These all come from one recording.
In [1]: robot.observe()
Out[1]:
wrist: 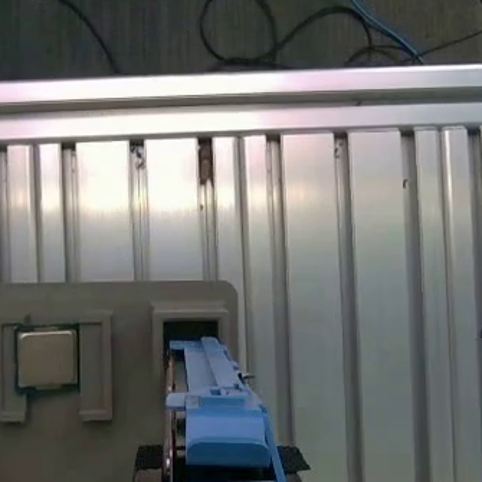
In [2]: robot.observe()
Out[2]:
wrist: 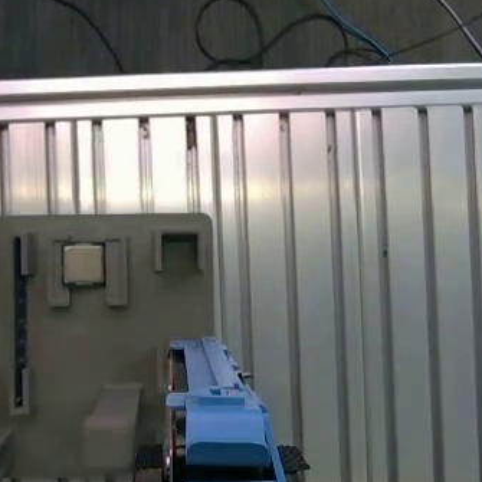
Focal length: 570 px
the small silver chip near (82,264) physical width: 3.3 cm
